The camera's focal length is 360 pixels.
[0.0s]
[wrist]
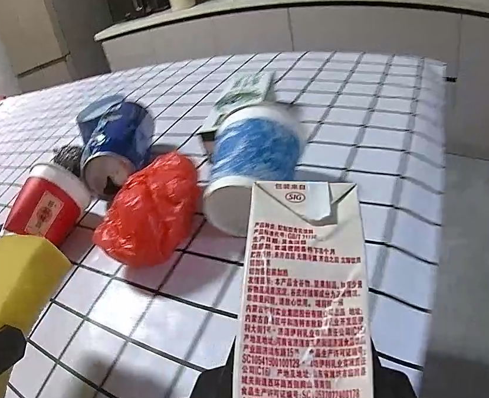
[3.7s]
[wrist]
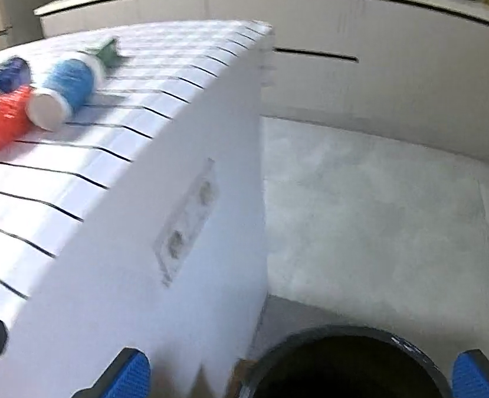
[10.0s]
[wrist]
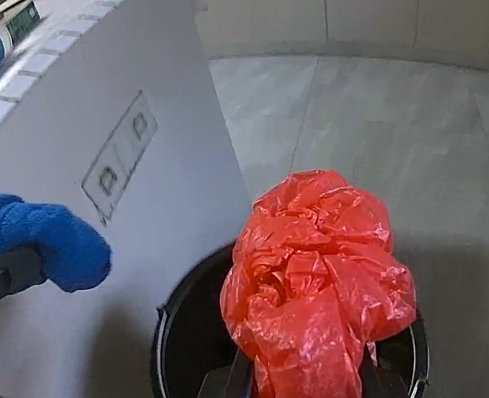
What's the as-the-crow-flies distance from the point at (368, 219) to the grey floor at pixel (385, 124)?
135.7cm

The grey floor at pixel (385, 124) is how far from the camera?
134.9cm

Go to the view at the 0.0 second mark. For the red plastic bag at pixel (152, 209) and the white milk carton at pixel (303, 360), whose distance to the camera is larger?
The red plastic bag

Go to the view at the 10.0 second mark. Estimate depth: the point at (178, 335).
32.8cm

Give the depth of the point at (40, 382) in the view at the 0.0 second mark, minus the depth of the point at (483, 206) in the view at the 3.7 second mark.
-119.0cm

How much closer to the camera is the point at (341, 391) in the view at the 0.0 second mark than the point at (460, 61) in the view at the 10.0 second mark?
141.7cm

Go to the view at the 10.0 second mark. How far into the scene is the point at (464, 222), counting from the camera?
100.6cm

